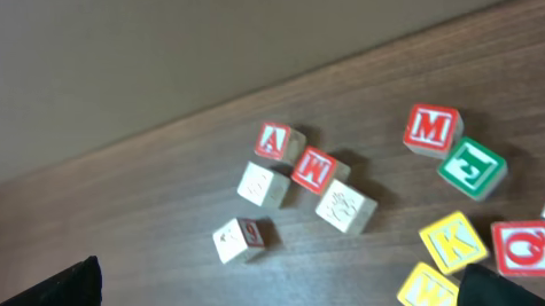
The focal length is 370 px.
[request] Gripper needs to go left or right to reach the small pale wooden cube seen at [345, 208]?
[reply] Right.
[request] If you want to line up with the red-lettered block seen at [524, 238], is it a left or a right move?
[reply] Right.
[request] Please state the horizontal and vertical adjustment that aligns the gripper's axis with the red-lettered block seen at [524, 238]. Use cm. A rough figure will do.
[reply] Right 14cm / down 7cm.
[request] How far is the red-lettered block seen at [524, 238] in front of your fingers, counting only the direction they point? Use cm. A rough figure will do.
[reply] Roughly 10cm.
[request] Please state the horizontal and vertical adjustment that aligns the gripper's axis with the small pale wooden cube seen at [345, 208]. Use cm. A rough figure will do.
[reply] Right 5cm / down 8cm.
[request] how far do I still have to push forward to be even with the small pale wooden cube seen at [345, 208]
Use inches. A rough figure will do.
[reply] Roughly 6in.
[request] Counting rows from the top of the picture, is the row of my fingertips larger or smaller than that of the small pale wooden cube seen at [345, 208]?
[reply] Larger.
